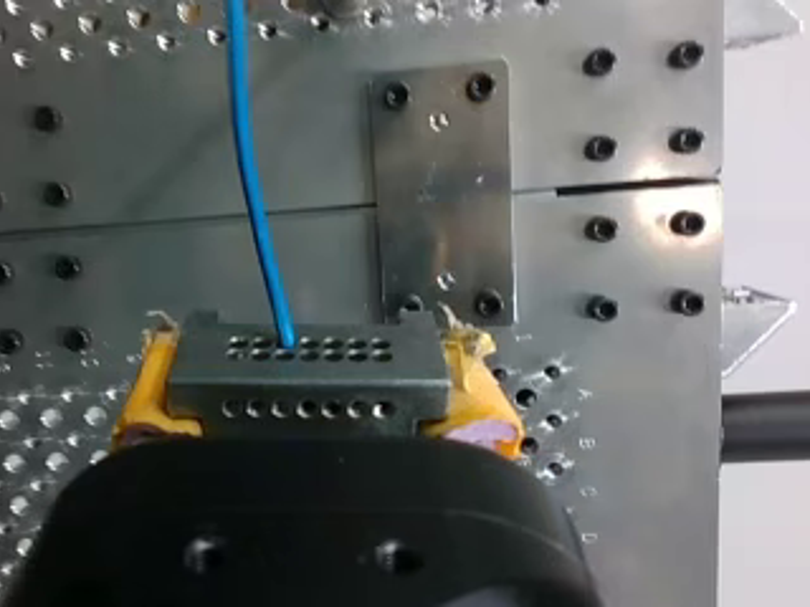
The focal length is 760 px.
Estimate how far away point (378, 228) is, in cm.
29.7
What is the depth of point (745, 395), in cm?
32.5
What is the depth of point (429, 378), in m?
0.113
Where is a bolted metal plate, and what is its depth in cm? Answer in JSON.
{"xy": [441, 107], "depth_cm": 28.3}
